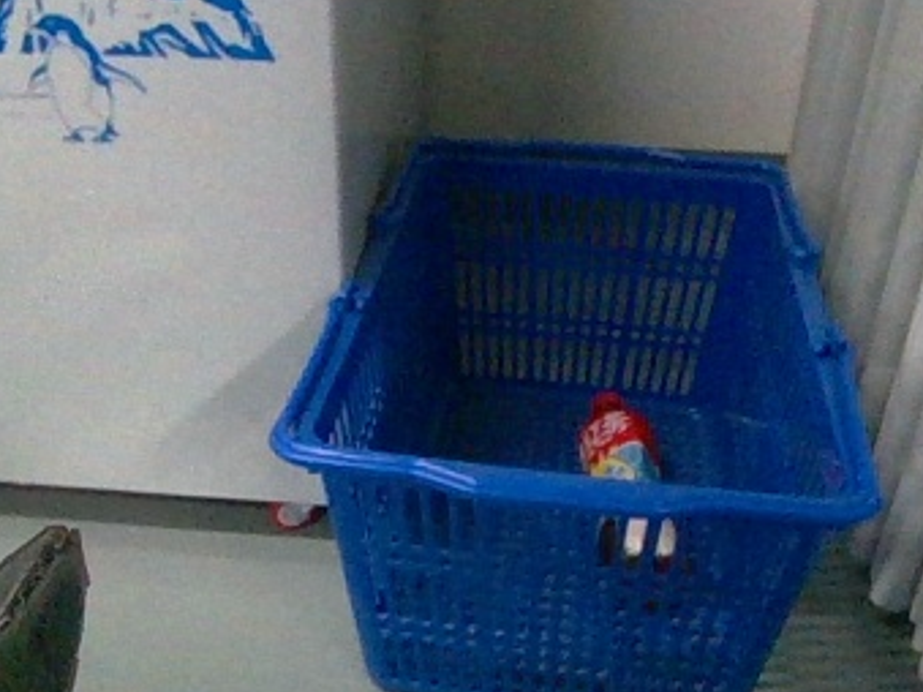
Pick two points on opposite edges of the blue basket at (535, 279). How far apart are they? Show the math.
Physical size ≈ 33.5 cm
Edge pixels: (290, 402), (870, 461)
Size in the image = √((870 - 290)² + (461 - 402)²) = 583 px
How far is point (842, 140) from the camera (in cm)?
90.4
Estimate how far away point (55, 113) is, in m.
0.694
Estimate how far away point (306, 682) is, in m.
0.784
